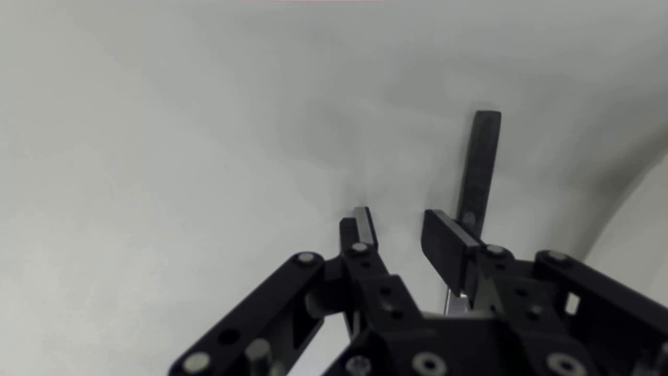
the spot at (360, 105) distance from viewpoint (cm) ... 15.5
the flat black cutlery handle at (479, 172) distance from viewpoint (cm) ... 15.7
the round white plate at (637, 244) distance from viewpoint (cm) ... 16.1
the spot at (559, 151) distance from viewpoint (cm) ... 15.6
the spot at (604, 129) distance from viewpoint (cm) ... 15.2
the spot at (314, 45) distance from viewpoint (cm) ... 14.9
